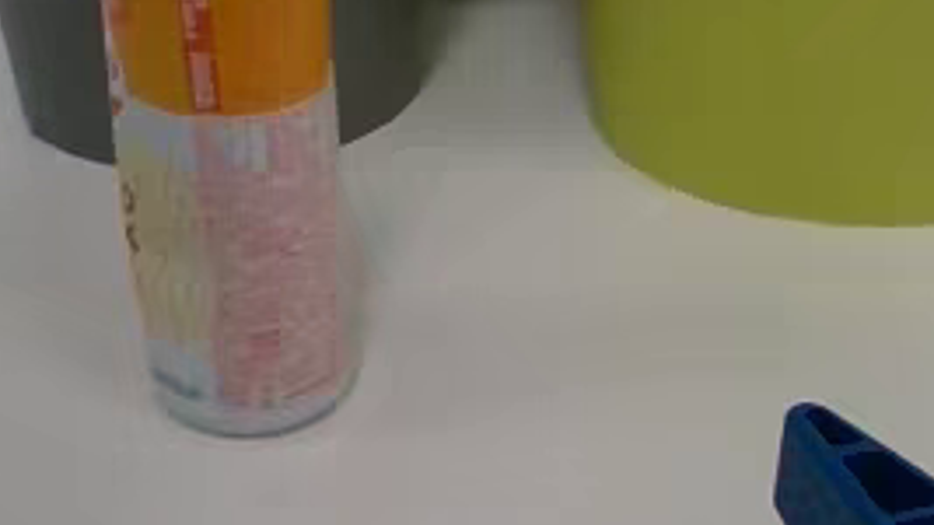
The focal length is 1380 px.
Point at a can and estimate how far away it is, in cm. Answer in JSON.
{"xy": [218, 8], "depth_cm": 29.0}
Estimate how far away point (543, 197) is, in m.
0.442
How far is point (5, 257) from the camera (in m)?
0.430
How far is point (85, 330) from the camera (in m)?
0.388
